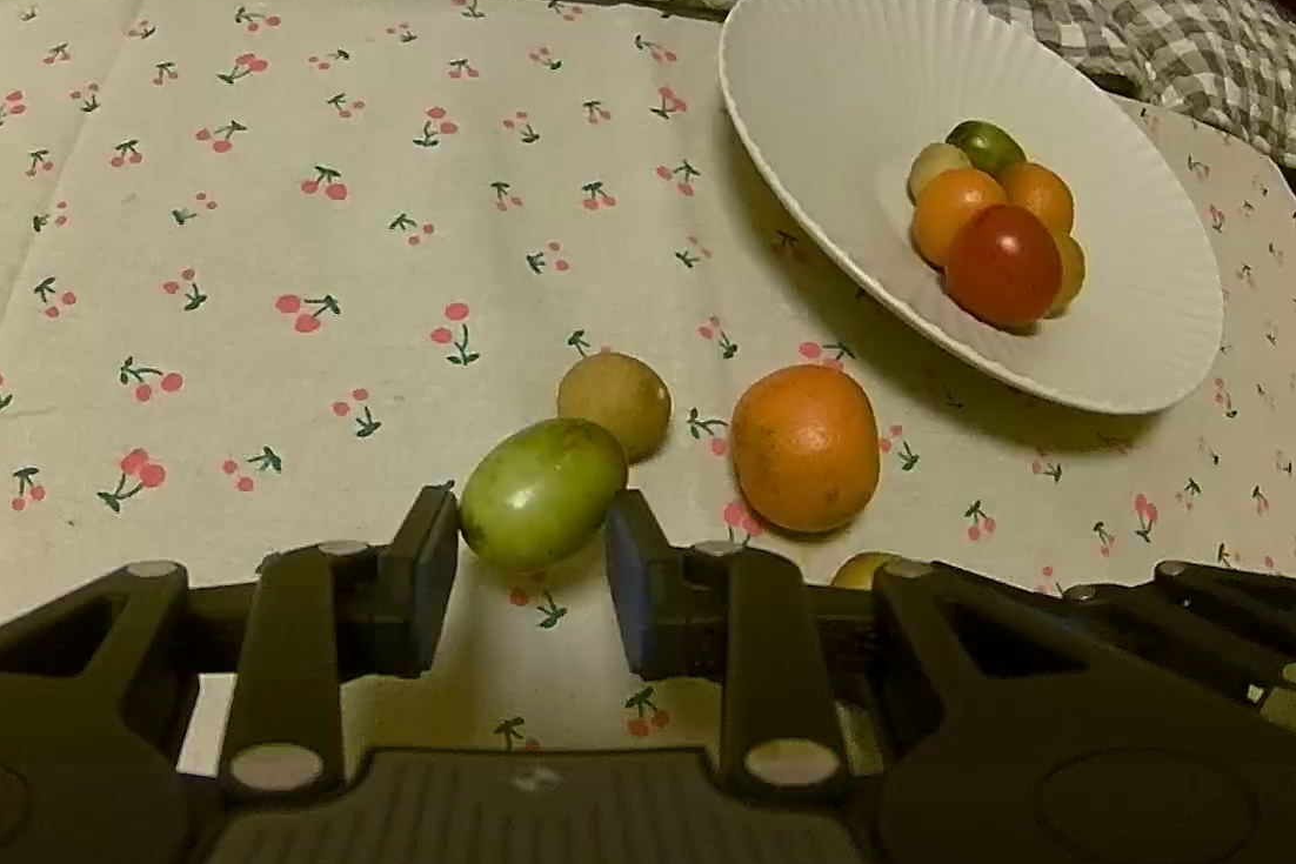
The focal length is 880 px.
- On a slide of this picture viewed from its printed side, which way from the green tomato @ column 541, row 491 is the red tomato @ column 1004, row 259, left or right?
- right
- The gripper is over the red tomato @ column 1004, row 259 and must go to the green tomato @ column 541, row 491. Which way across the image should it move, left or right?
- left
